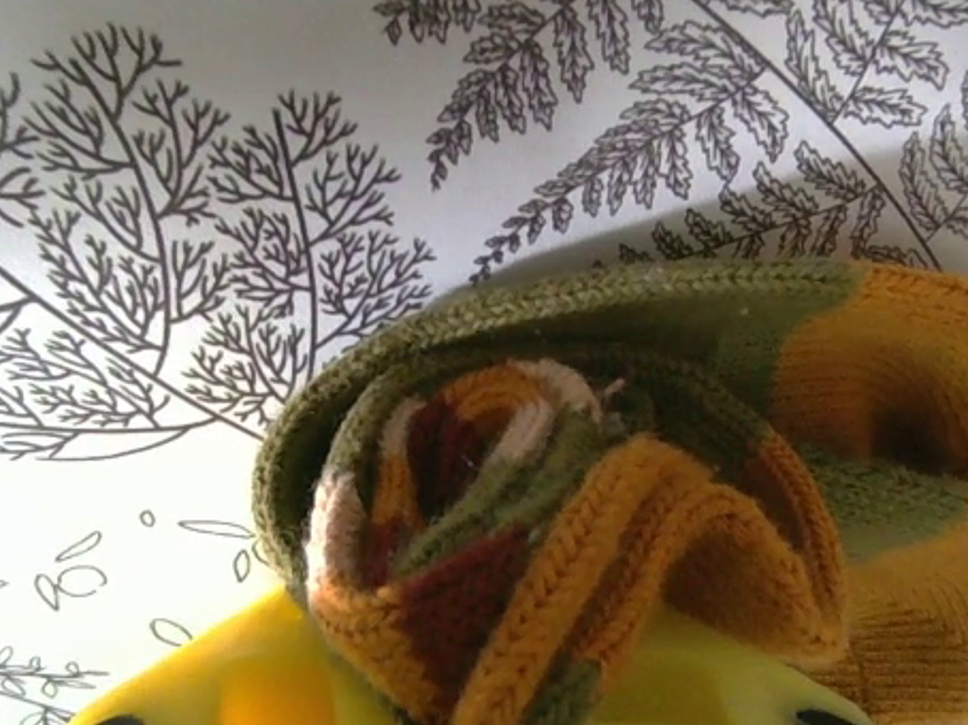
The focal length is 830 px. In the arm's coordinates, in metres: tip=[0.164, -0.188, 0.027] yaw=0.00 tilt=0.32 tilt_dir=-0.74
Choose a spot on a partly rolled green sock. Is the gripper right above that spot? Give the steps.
Partly rolled green sock: at (617, 482)
Going straight down, the gripper lands at: (433, 493)
Gap right in the picture ≈ 0.011 m
Gap up in the picture ≈ 0.031 m
Picture right, in the arm's axes = (cos(yaw), sin(yaw)) = (cos(0.00), sin(0.00)) = (1.000, 0.000)
Picture up, in the arm's axes = (-sin(yaw), cos(yaw)) = (0.000, 1.000)
Move = gap right * picture right + gap up * picture up = 0.011 * (1.000, 0.000) + 0.031 * (0.000, 1.000) = (0.011, 0.031) m
New position = tip + move = (0.164, -0.188) + (0.011, 0.031) = (0.175, -0.157) m
Length of the move = sqrt(0.011^2 + 0.031^2) = 0.033 m
Lined up (within 0.02 m)? 0.033 >= 0.02, so no
